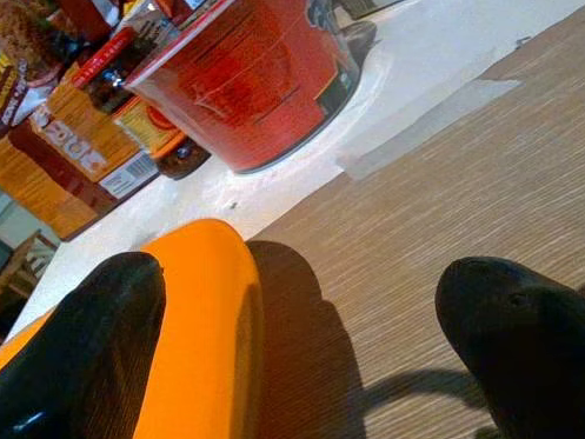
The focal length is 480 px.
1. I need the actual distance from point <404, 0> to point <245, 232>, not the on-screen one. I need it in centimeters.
Straight line: 20.2 cm.
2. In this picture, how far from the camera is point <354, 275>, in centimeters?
Maybe 15.4 cm.
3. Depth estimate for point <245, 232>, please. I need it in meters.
0.234 m from the camera.
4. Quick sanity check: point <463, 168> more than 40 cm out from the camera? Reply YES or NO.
NO
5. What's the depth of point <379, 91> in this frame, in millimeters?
About 251 mm.
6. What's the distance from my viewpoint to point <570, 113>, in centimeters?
Around 14.5 cm.
